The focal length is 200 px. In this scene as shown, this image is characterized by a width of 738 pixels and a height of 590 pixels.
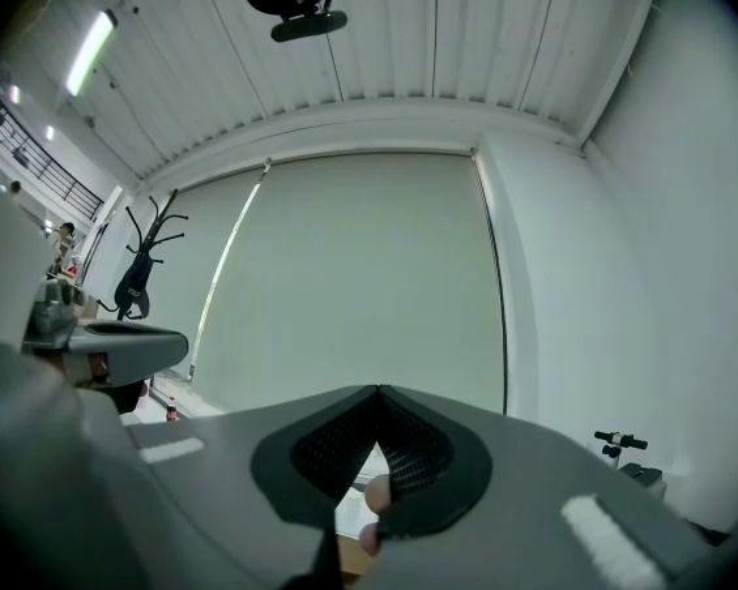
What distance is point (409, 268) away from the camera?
975 millimetres

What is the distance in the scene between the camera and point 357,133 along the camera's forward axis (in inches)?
48.66

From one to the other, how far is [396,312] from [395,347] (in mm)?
163

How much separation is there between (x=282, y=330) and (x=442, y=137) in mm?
1669

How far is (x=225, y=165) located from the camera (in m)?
1.504

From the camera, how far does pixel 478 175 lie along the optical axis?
3.662 ft

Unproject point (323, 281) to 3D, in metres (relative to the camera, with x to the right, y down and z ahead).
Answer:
(-0.241, -0.072, 1.019)

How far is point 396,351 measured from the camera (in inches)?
33.70

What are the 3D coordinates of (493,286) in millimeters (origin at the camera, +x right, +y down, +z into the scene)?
(621, -40, 884)

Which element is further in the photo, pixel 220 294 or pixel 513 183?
pixel 220 294

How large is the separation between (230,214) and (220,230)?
15.4 cm

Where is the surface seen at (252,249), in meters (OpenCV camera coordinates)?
(-0.762, -0.291, 1.170)

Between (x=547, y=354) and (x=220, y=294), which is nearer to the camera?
(x=547, y=354)

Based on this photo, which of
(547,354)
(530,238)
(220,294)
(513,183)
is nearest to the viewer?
(547,354)

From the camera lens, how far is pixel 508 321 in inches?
31.65

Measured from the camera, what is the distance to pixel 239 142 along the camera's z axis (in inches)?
52.47

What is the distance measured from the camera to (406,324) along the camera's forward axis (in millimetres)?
889

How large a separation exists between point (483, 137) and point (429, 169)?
46.1cm

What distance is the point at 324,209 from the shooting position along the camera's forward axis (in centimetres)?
118.4

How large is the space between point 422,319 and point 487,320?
1.040 ft

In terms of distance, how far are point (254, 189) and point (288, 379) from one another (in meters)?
1.486

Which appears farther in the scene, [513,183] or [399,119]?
[399,119]

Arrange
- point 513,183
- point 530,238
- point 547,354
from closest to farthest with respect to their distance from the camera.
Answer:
point 547,354
point 530,238
point 513,183
